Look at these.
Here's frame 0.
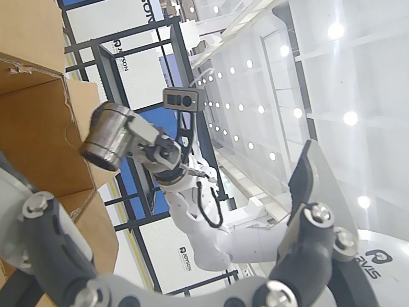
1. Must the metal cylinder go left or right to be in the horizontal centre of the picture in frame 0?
right
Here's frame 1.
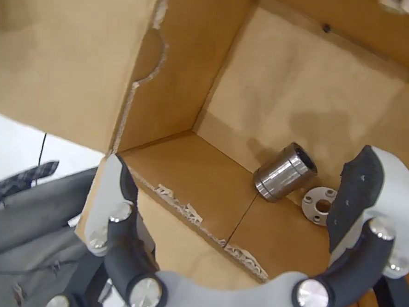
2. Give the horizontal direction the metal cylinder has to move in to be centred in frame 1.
left
